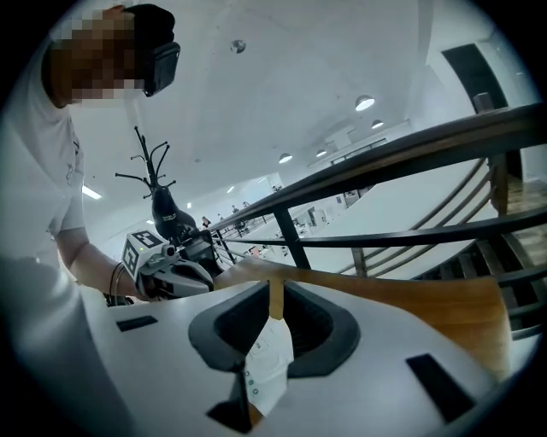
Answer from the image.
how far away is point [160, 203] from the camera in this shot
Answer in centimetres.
53.0 centimetres

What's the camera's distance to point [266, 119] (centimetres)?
346.5 centimetres

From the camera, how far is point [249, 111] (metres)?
2.902 metres

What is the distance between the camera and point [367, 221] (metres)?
1.594 metres

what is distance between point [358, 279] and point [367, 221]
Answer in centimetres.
171.6 centimetres

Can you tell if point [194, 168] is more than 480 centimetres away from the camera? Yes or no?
No

